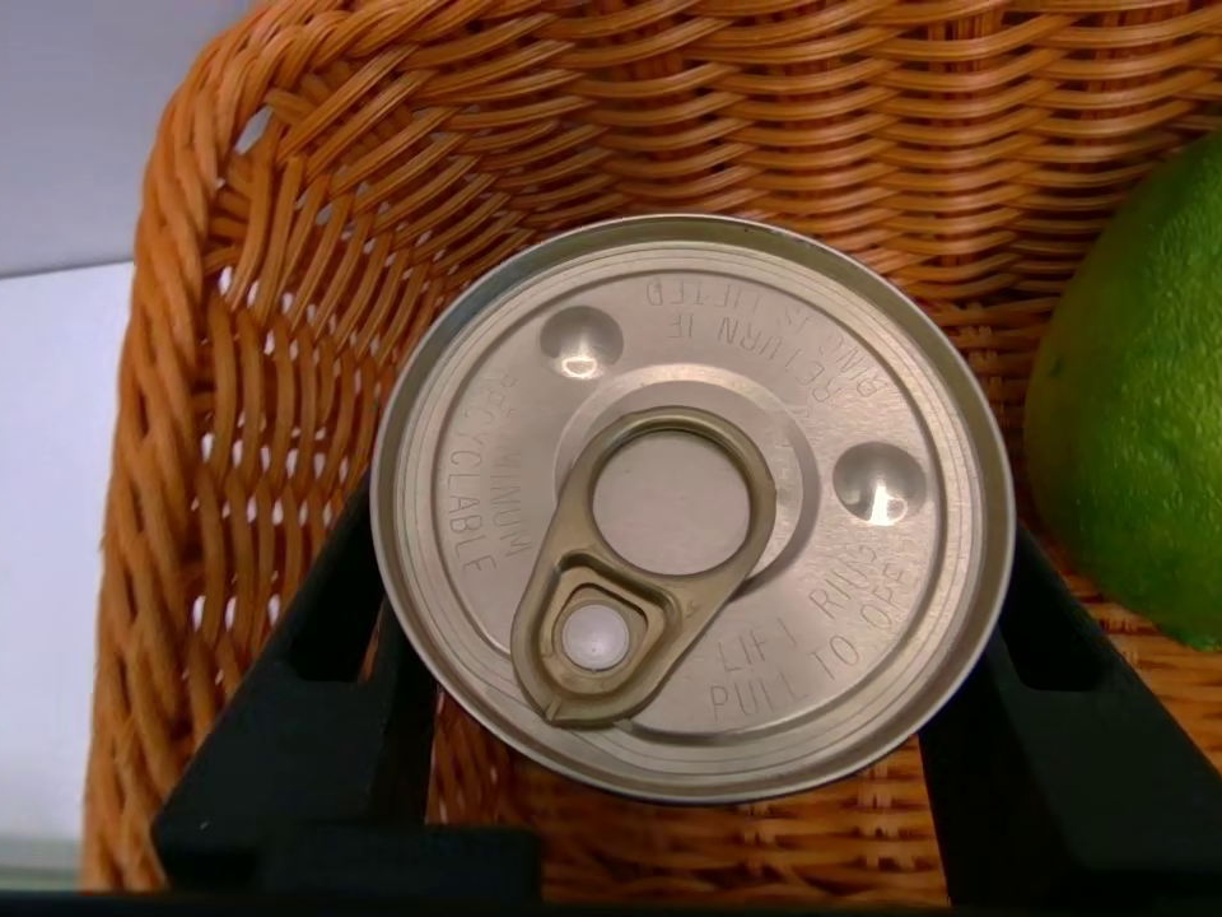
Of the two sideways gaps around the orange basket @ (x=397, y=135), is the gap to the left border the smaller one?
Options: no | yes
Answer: yes
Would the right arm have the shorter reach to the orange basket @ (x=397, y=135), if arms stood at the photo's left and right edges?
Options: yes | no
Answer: no
